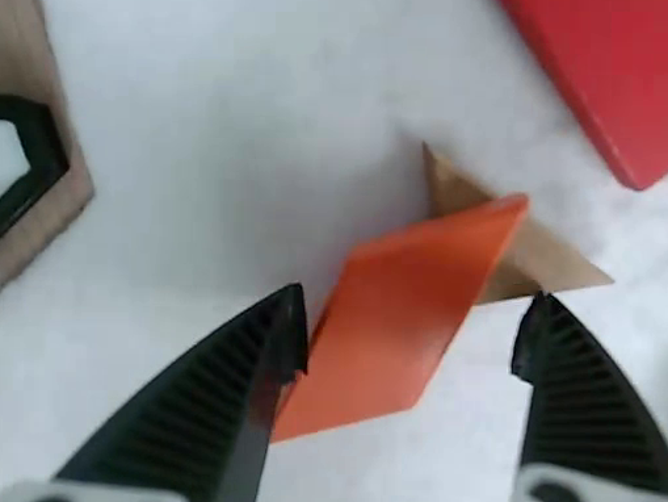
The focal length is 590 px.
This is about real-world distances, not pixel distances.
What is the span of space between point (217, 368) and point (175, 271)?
3.9cm

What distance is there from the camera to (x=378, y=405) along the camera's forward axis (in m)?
0.134

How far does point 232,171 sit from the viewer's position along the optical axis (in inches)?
5.07

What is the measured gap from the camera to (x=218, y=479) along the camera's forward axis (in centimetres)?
8.3

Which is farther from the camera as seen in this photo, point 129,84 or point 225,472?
point 129,84

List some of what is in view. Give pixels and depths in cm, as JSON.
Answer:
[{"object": "orange parallelogram", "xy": [404, 309], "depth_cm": 12.4}, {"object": "tan triangle", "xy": [546, 262], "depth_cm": 13.0}]

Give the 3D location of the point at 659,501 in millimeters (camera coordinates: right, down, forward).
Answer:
(42, 33, 77)

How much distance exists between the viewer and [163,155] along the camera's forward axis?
0.130 meters

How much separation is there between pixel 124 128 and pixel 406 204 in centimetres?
6.4

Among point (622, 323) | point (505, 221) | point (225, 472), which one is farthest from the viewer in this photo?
point (622, 323)

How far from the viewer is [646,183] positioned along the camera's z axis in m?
0.124

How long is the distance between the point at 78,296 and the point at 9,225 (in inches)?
0.82

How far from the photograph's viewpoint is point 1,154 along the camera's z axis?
4.87 inches

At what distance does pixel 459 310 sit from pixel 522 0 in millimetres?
63

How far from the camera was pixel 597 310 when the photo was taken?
13.9 centimetres

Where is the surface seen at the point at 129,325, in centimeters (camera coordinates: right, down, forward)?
(-4.7, 1.7, 13.9)

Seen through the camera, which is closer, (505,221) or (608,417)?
(608,417)

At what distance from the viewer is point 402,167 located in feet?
0.426
